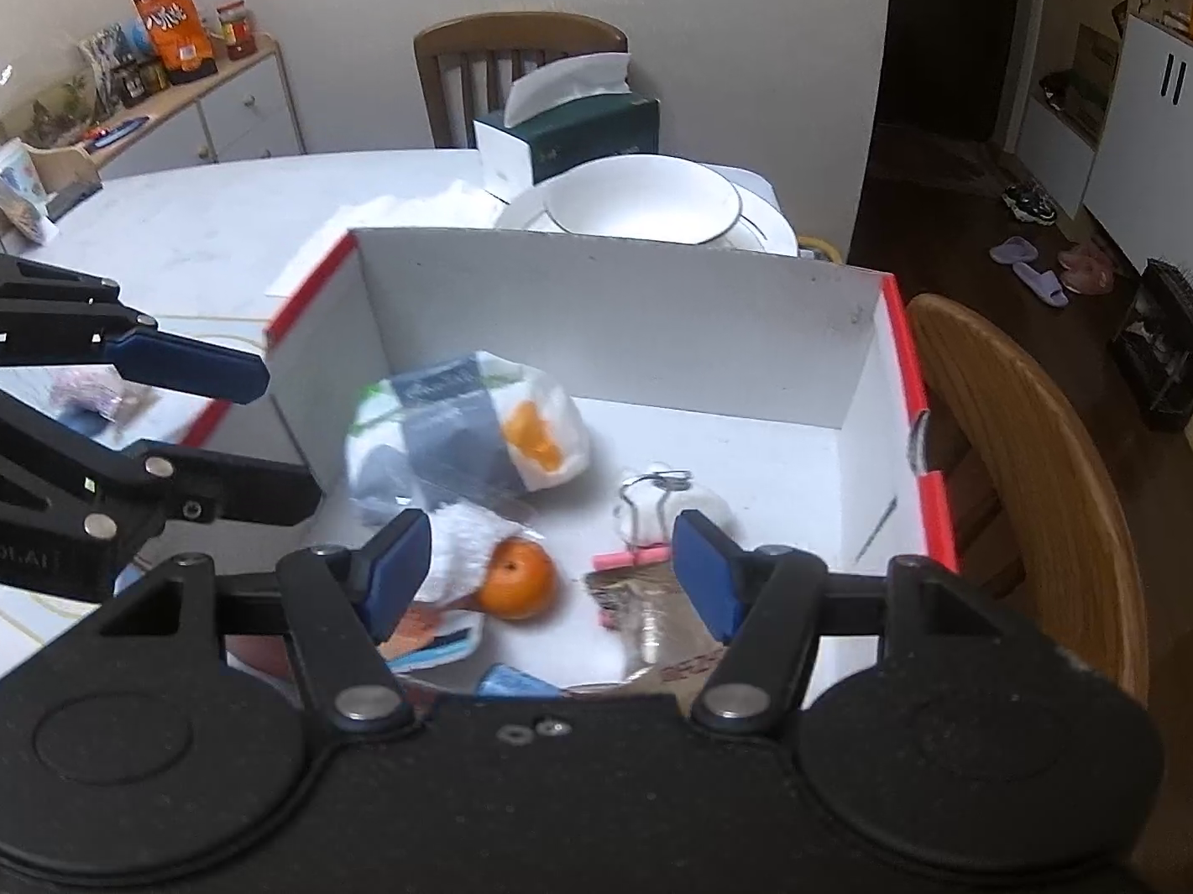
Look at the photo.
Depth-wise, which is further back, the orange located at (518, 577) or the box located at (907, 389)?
The orange
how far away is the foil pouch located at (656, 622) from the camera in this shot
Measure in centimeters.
~21.3 centimeters
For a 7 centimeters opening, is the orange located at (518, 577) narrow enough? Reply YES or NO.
YES
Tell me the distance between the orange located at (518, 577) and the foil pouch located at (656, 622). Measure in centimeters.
~6.5 centimeters
